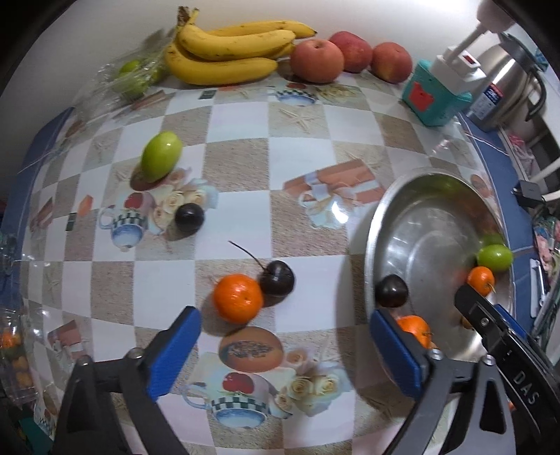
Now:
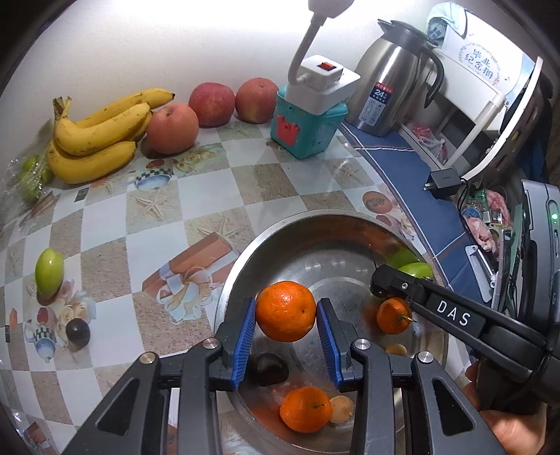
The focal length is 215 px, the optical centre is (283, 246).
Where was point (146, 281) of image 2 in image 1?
[288, 182]
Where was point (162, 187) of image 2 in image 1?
[307, 106]
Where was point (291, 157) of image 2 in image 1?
[418, 121]
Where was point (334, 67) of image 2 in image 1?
[474, 62]
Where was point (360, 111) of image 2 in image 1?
[473, 102]
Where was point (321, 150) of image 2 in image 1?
[443, 124]
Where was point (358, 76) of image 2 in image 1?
[484, 74]
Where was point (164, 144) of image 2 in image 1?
[311, 70]
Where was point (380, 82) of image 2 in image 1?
[494, 84]
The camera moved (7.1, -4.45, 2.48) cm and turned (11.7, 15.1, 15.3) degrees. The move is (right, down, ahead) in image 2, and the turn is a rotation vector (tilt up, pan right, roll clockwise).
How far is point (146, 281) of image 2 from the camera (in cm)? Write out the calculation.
In image 1: (288, 182)
Lens distortion: too large to triangulate
Depth ≈ 16.9 cm
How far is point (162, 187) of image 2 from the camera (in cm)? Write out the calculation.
In image 1: (307, 106)
Lens distortion: too large to triangulate
Depth ≈ 21.6 cm
